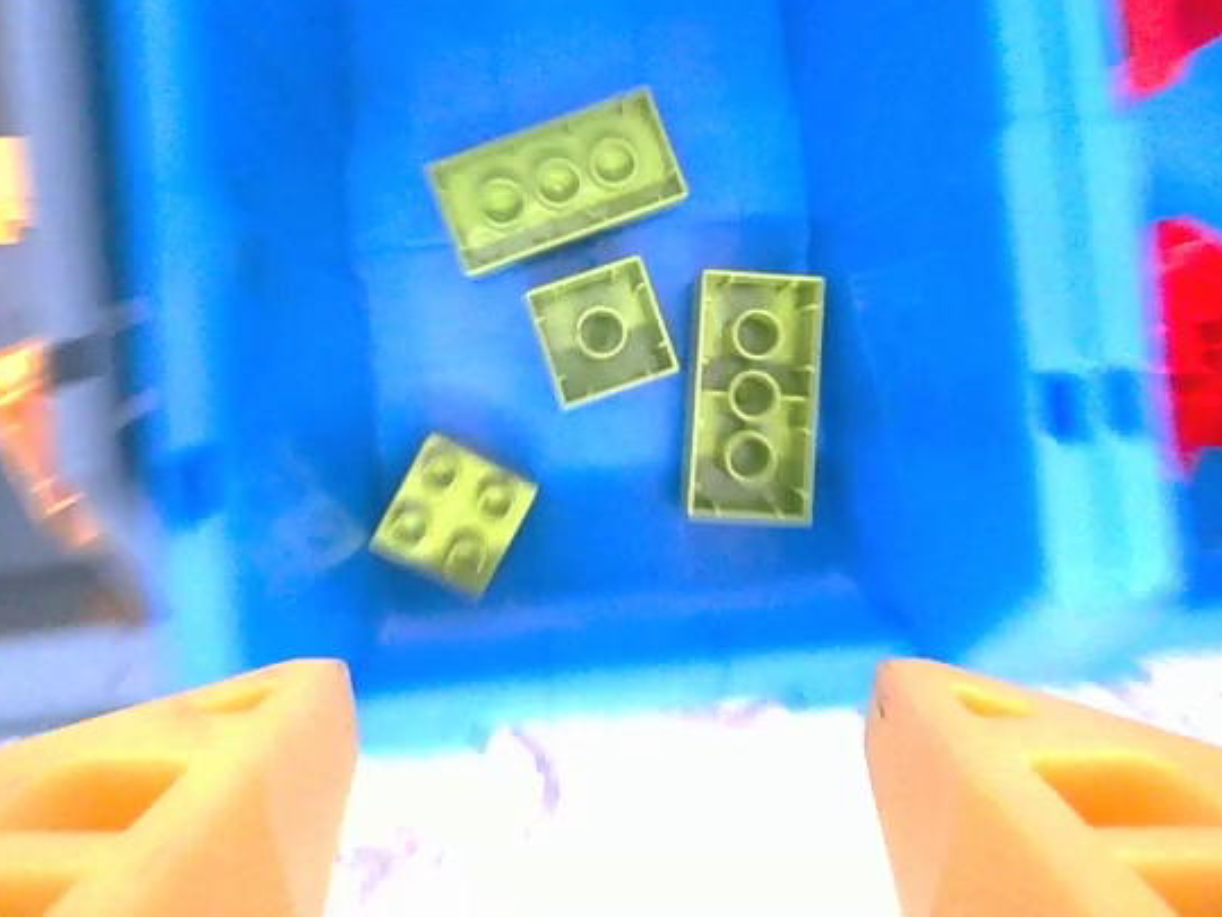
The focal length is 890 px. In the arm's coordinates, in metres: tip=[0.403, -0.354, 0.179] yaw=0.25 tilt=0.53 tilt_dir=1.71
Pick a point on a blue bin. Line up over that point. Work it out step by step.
Blue bin: pixel (225, 284)
Where the gripper would land: (572, 547)
Error right in the image ≈ -0.060 m
Error up in the image ≈ 0.053 m
Image right, in the arm's axes = (cos(yaw), sin(yaw)) = (cos(0.25), sin(0.25)) = (0.969, 0.247)
Image up, in the arm's axes = (-sin(yaw), cos(yaw)) = (-0.247, 0.969)
Move = error right * image right + error up * image up = -0.060 * (0.969, 0.247) + 0.053 * (-0.247, 0.969) = (-0.071, 0.037) m
Target = tip + move = (0.403, -0.354) + (-0.071, 0.037) = (0.332, -0.317) m
Length of the move = sqrt((-0.071)^2 + 0.037^2) = 0.080 m
Lined up already (within 0.02 m)? 0.080 >= 0.02, so no
